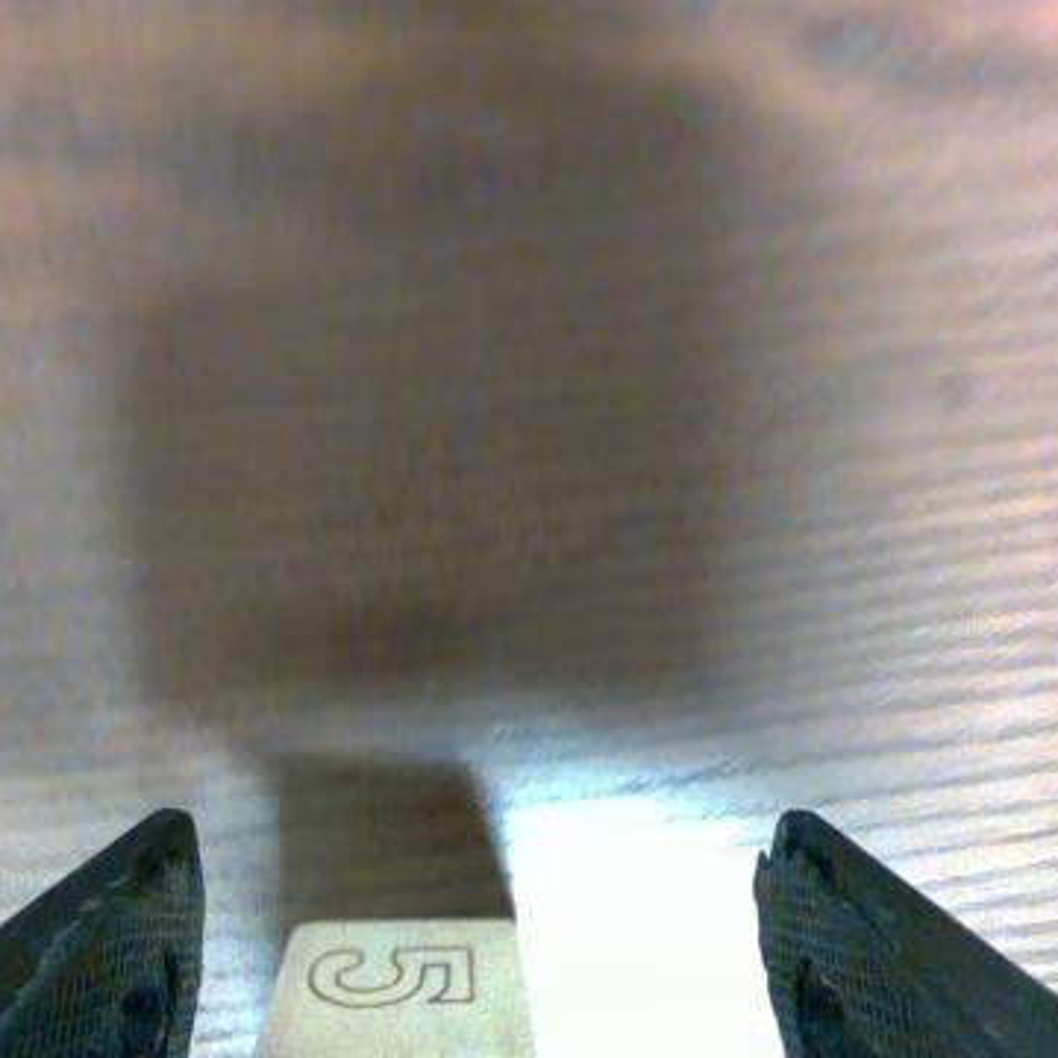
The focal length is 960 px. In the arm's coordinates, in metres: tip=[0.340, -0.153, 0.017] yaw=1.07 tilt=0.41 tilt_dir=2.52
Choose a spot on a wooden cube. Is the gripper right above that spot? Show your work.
Wooden cube: pixel (395, 985)
Where the gripper would land: (455, 778)
Error right in the picture ≈ -0.006 m
Error up in the picture ≈ -0.019 m
Picture right, in the arm's axes = (cos(yaw), sin(yaw)) = (cos(1.07), sin(1.07)) = (0.480, 0.877)
Picture up, in the arm's axes = (-sin(yaw), cos(yaw)) = (-0.877, 0.480)
Move = error right × picture right + error up × picture up = -0.006 × (0.480, 0.877) + (-0.019) × (-0.877, 0.480) = (0.014, -0.014) m
Target = tip + move = (0.340, -0.153) + (0.014, -0.014) = (0.354, -0.167) m
Length of the move = √(0.014² + (-0.014)²) = 0.01980 m
Lined up (within 0.02 m)? 0.01980 < 0.02, so yes
